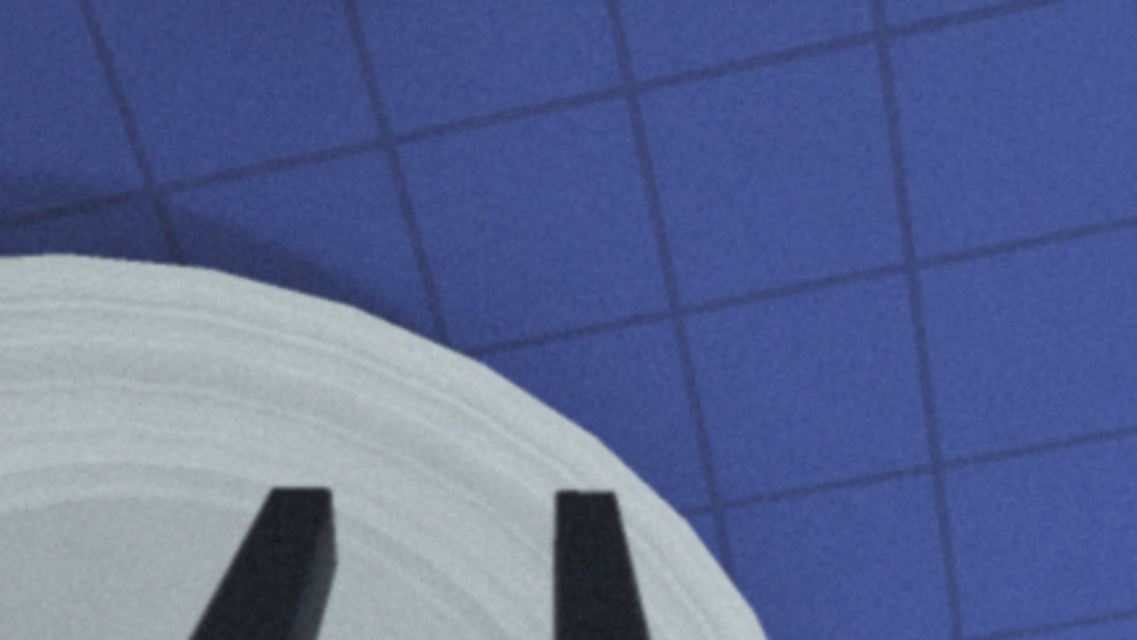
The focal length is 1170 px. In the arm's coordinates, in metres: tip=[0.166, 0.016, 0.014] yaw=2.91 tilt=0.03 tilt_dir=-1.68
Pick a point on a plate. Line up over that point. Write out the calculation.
Plate: at (30, 561)
Spot straight below the gripper: (499, 185)
Gap right in the image: about -0.092 m
Gap up in the image: about -0.077 m
Image right, in the arm's axes = (cos(yaw), sin(yaw)) = (cos(2.91), sin(2.91)) = (-0.973, 0.230)
Image up, in the arm's axes = (-sin(yaw), cos(yaw)) = (-0.230, -0.973)
Move = gap right * image right + gap up * image up = -0.092 * (-0.973, 0.230) + (-0.077) * (-0.230, -0.973) = (0.107, 0.054) m
Target = tip + move = (0.166, 0.016) + (0.107, 0.054) = (0.273, 0.070) m
Distance to move = sqrt(0.107^2 + 0.054^2) = 0.120 m
Lined up to begin with (within 0.02 m)? 0.120 >= 0.02, so no
